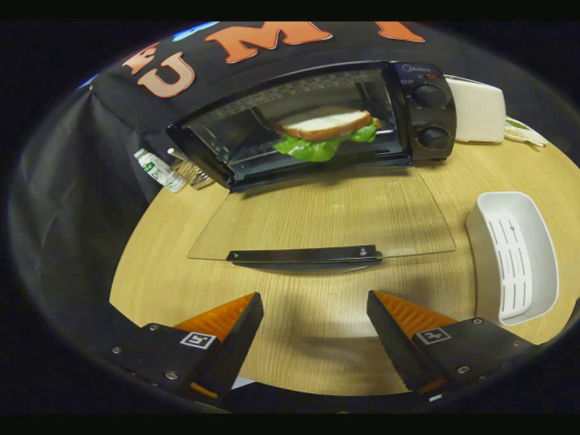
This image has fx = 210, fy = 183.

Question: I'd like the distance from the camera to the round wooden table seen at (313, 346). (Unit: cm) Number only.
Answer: 17.1

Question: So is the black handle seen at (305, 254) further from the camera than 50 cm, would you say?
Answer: nope

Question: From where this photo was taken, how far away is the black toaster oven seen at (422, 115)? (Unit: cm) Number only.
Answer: 16.8

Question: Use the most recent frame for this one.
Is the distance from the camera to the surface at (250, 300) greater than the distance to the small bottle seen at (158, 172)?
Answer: nope

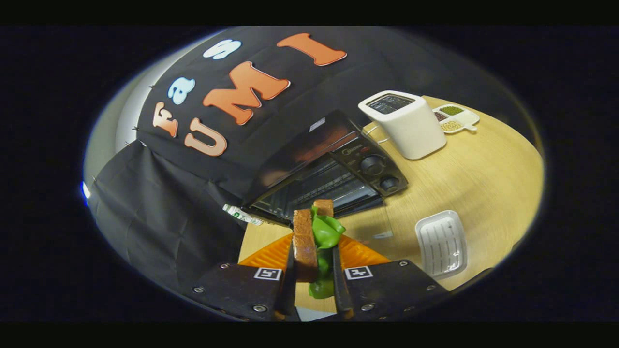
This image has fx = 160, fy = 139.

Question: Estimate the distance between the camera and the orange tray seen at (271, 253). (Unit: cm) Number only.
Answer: 9.9

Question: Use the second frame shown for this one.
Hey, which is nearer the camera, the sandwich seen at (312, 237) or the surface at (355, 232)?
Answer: sandwich seen at (312, 237)

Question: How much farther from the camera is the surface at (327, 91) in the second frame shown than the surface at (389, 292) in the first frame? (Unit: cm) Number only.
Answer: 37.9

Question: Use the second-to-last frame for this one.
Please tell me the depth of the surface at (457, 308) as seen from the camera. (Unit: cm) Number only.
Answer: 13.0

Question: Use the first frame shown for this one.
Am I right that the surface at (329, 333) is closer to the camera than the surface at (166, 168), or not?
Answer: yep

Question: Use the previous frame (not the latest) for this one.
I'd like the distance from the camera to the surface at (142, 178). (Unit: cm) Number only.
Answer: 89.3

